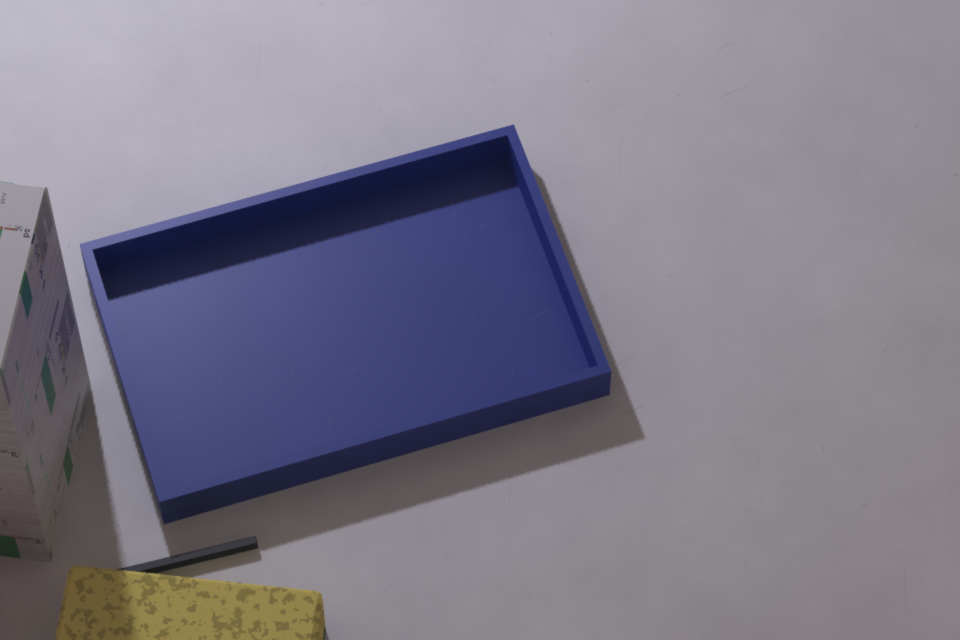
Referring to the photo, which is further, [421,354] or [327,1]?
[327,1]

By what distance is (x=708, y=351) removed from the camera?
57.23 inches

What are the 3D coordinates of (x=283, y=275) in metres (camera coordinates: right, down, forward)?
(-0.089, -0.020, 1.470)

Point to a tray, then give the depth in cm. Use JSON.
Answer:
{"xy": [343, 322], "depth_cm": 145.8}

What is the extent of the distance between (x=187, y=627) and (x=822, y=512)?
281 mm

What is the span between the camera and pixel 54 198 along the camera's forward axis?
1493mm

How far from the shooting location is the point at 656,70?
1.528 m

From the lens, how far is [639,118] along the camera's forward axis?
4.969 ft

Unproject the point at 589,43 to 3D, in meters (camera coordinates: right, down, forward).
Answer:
(0.052, -0.130, 1.535)

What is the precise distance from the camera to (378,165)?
4.842 ft

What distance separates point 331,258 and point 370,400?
7.5 cm

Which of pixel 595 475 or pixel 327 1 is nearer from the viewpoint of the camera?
pixel 595 475

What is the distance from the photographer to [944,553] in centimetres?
140.5

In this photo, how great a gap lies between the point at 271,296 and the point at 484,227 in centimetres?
10.2

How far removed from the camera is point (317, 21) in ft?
5.058

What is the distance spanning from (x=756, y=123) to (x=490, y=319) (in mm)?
163

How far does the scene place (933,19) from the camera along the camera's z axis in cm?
154.2

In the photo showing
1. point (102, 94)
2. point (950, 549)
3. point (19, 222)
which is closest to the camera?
point (19, 222)
